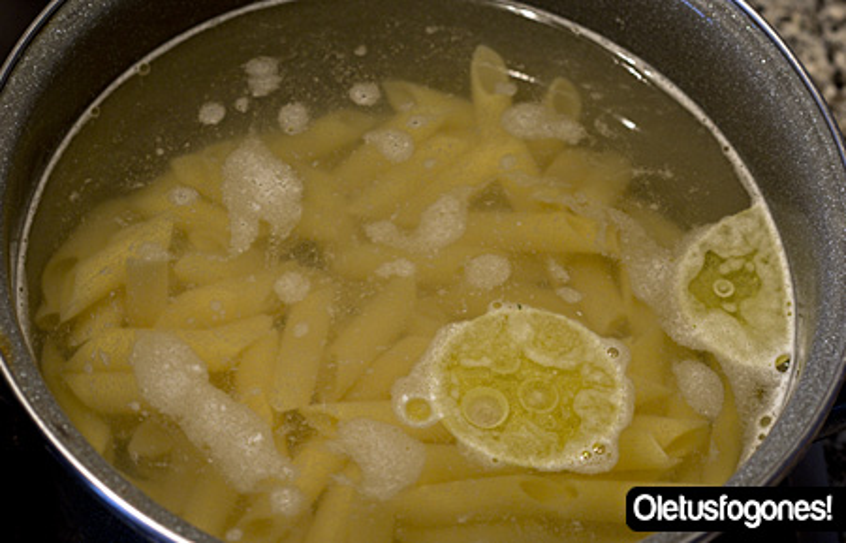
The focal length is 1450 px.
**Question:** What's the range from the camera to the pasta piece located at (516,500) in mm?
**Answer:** 328

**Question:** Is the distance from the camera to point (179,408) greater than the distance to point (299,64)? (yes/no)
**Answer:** no

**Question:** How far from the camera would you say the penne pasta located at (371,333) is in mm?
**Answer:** 351

